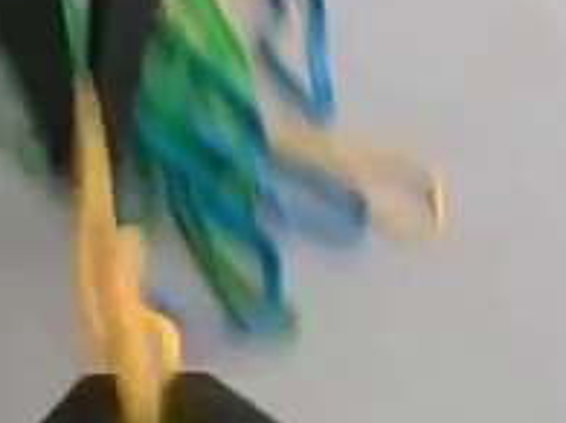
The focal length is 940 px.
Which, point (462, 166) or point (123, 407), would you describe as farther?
point (462, 166)

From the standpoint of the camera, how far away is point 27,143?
31.5 centimetres

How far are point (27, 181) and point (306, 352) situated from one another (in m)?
0.107

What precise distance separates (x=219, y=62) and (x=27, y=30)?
17.3 centimetres

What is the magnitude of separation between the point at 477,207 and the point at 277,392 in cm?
11.4

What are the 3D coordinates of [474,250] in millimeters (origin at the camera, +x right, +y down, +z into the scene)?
(64, 14, 359)

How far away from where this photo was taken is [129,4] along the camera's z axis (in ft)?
0.512

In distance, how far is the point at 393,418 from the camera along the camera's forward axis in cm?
31.1

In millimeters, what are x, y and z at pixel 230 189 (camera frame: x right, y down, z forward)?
(-19, -7, 323)

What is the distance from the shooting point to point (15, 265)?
290 millimetres

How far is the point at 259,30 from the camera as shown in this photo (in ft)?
1.237

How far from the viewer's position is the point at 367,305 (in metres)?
0.330

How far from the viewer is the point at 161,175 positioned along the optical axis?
317 mm

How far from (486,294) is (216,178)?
10.2cm

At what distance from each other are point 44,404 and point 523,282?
0.178 m

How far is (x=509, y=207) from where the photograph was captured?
1.230 ft

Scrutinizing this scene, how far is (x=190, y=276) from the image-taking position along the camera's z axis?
0.311 m

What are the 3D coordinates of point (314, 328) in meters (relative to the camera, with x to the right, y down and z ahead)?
(0.009, 0.039, 0.318)

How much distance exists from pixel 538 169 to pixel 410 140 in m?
0.051
